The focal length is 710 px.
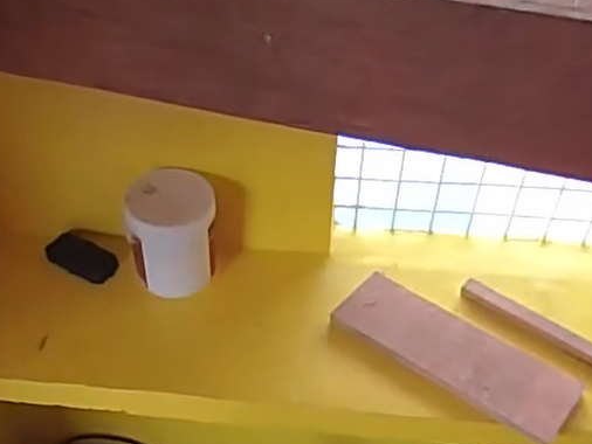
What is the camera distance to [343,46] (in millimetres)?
414

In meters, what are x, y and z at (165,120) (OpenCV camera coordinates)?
(-0.194, -0.150, 1.042)

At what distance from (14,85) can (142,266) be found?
0.31 meters

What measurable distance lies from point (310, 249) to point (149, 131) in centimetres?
29.7

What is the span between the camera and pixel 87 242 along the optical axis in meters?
1.03

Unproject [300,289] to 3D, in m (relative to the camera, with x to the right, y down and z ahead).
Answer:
(0.005, 0.094, 0.995)

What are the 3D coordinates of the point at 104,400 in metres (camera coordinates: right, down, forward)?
(-0.246, 0.229, 0.891)

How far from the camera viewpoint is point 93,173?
3.447ft

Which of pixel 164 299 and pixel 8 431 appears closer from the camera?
pixel 164 299

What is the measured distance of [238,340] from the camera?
37.46 inches

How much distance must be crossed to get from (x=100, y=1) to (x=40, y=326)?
23.63 inches

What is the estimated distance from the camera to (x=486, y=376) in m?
0.88

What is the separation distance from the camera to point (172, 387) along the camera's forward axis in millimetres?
916

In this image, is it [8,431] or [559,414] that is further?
[8,431]

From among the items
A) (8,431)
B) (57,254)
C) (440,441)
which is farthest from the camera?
(8,431)

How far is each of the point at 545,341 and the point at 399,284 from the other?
199 mm

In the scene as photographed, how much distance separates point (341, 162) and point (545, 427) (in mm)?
430

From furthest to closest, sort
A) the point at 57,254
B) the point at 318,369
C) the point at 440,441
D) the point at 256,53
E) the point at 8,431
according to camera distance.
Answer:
the point at 8,431, the point at 57,254, the point at 318,369, the point at 440,441, the point at 256,53

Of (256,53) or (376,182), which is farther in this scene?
(376,182)

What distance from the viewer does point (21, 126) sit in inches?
39.12

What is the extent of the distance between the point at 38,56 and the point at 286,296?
1.861 ft

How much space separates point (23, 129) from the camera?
99.7cm

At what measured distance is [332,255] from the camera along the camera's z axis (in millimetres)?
1043
